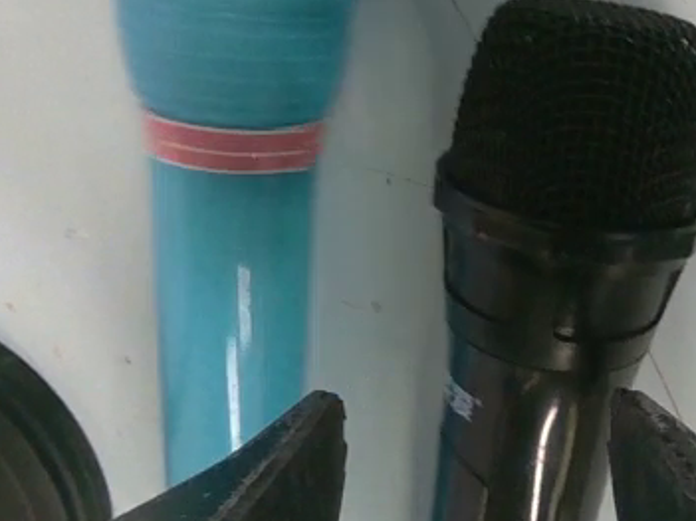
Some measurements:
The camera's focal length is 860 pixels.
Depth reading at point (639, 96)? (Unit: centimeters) 12.6 cm
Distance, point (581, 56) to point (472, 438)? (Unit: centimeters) 7.1 cm
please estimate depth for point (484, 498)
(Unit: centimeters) 15.7 cm
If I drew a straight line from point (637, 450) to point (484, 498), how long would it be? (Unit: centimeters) 4.3 cm
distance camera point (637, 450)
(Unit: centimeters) 12.1 cm
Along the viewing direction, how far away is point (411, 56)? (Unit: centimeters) 18.3 cm
